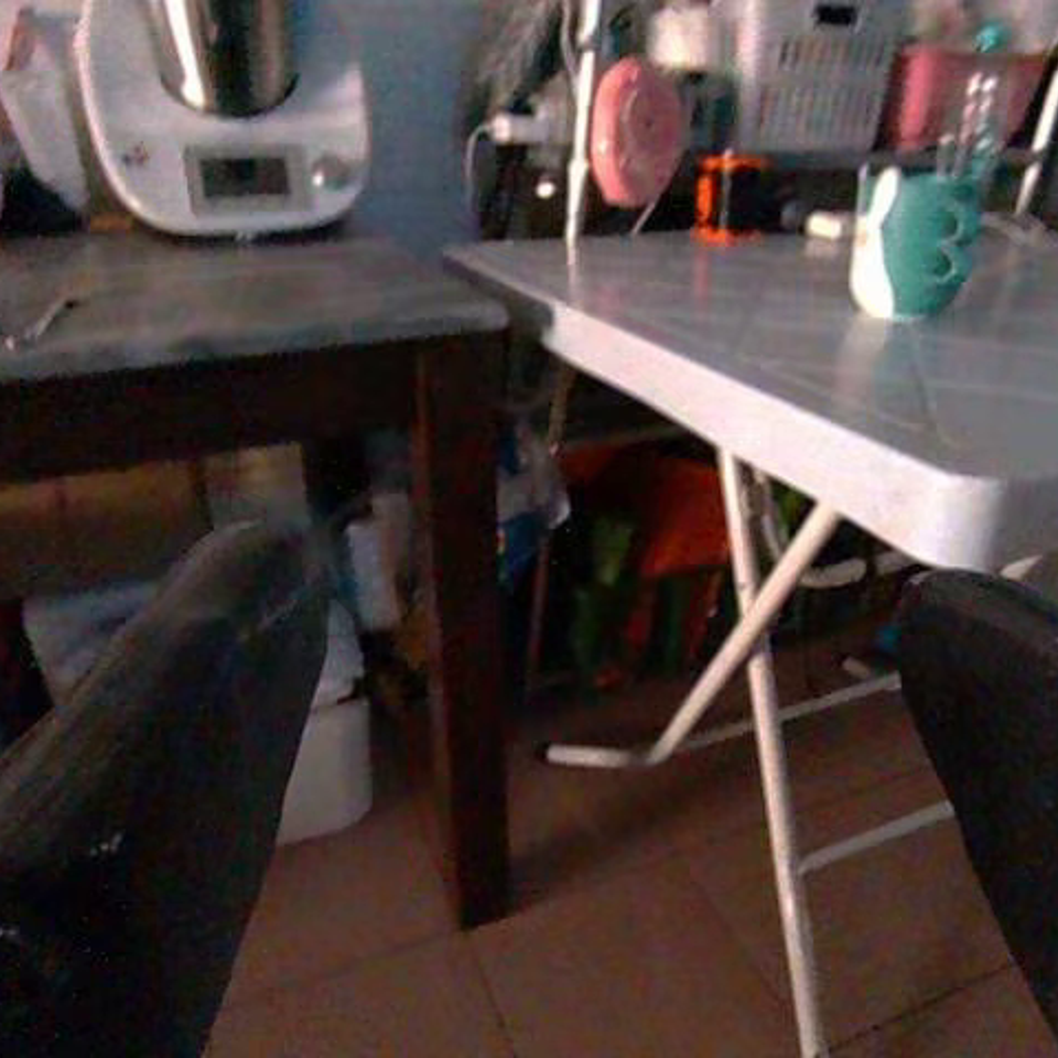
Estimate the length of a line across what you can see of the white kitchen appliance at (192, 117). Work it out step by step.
True size ≈ 27.9 cm
Edges: (89, 117), (366, 117)
Apparent size = 366 - 89 = 277 px
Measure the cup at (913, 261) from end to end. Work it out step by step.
True size ≈ 9.8 cm
Edges: (907, 318), (923, 171)
Apparent size = √((923 - 907)² + (318 - 171)²) = 148 px
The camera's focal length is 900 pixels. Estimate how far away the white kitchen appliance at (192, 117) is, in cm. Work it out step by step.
Distance = focal length × true size / apparent size = 900 × 27.9 / 277 = 90.6 cm
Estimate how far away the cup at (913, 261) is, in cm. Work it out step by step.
Distance = focal length × true size / apparent size = 900 × 9.8 / 148 = 59.6 cm
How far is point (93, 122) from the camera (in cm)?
90.5
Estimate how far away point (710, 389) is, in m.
0.538
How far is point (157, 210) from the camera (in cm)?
90.4
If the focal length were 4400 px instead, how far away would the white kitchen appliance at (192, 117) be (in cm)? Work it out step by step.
Distance = focal length × true size / apparent size = 4400 × 27.9 / 277 = 443.2 cm
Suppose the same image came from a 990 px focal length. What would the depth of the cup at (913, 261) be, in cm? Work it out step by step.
Distance = focal length × true size / apparent size = 990 × 9.8 / 148 = 65.6 cm
